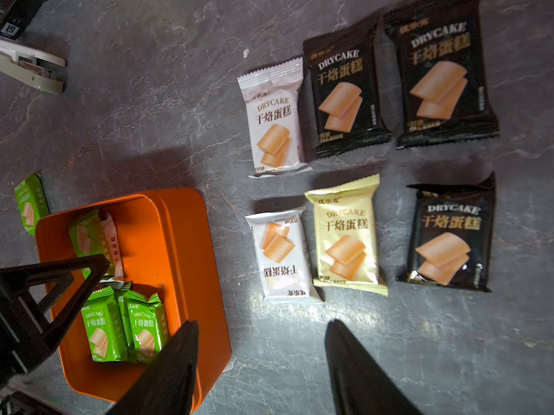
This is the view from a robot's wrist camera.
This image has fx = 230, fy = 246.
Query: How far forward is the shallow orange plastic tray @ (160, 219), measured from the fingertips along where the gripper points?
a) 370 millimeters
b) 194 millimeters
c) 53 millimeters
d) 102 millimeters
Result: d
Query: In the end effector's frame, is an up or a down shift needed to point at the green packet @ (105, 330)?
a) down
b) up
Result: a
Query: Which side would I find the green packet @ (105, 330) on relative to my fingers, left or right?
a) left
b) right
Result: a
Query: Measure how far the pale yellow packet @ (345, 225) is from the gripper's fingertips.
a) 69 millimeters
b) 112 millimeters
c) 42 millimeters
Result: b
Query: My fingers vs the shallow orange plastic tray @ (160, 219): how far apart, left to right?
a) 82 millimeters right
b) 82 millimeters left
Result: b
